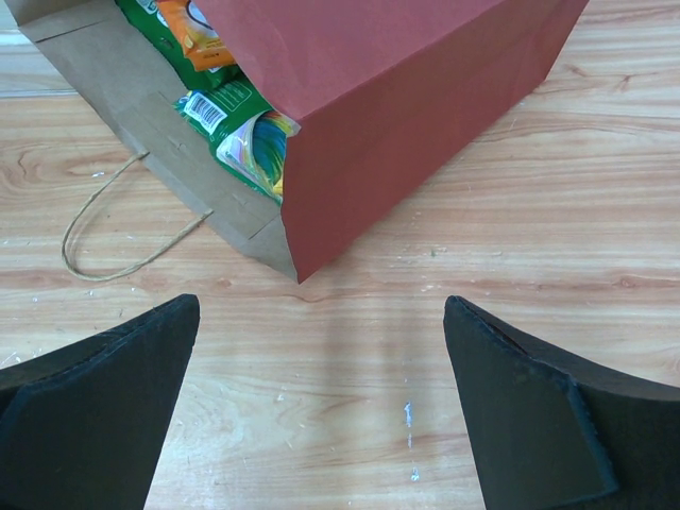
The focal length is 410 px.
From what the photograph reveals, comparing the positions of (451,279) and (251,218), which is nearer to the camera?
(451,279)

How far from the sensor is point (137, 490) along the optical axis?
10.6 centimetres

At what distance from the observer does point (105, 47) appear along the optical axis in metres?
0.331

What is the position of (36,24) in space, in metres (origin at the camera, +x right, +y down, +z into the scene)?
(-0.228, -0.173, 0.311)

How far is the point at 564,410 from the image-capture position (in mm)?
72

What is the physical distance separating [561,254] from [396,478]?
0.579 feet

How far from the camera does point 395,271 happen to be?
0.276 metres

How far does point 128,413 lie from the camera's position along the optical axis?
100mm

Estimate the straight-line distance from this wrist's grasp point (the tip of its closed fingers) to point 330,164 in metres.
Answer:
0.063

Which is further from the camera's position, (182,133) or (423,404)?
(182,133)

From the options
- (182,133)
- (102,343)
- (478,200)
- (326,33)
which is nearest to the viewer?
(102,343)

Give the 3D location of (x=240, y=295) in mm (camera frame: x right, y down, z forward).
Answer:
(-64, 29, 275)

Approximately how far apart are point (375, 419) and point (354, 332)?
0.053m

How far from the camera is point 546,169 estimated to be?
300mm

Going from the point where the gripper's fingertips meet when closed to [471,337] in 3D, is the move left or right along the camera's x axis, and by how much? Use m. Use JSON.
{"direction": "right", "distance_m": 0.046}

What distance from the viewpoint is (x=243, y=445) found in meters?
0.239

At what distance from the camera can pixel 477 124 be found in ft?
0.913

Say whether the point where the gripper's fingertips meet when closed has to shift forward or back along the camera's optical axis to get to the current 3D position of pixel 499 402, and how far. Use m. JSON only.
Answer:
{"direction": "back", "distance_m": 0.049}

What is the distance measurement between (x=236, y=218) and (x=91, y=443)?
221 millimetres

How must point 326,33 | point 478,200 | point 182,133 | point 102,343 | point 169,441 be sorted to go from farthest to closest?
point 182,133, point 478,200, point 169,441, point 326,33, point 102,343

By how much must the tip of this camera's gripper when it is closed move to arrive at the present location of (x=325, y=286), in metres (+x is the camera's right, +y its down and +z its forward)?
(-0.001, 0.003, 0.125)

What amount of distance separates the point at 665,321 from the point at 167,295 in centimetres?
31.9

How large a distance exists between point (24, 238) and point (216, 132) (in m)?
0.162

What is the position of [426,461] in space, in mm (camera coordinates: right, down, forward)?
(50, 117, 230)

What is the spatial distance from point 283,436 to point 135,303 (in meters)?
0.133

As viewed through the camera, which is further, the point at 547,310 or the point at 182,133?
the point at 182,133

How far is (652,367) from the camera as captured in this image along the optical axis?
243mm
